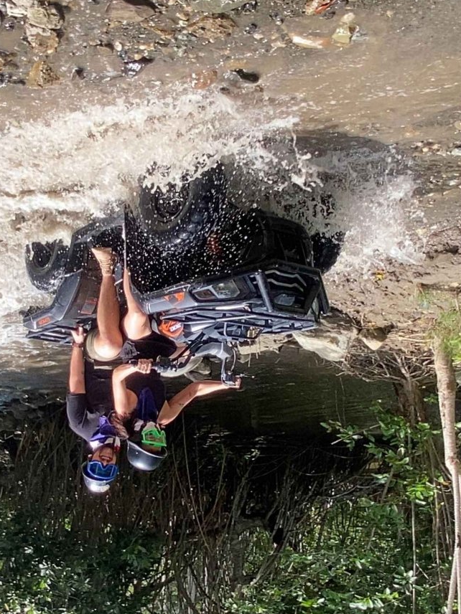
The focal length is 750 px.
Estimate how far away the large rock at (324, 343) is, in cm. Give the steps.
Opposite edges: (291, 334), (358, 334)
True size: about 36.4 cm
Apparent size = 358 - 291 = 67 px
Distance = focal length * true size / apparent size = 750 * 36.4 / 67 = 407.5 cm
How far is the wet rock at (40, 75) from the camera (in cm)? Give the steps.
Opposite edges: (25, 79), (58, 79)
True size: about 11.2 cm
Apparent size = 58 - 25 = 33 px
Distance = focal length * true size / apparent size = 750 * 11.2 / 33 = 254.5 cm
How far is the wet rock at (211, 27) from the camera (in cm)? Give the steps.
Opposite edges: (185, 28), (236, 27)
True size: about 15.9 cm
Apparent size = sqrt((236 - 185)^2 + (28 - 27)^2) = 51 px
Distance = focal length * true size / apparent size = 750 * 15.9 / 51 = 233.8 cm
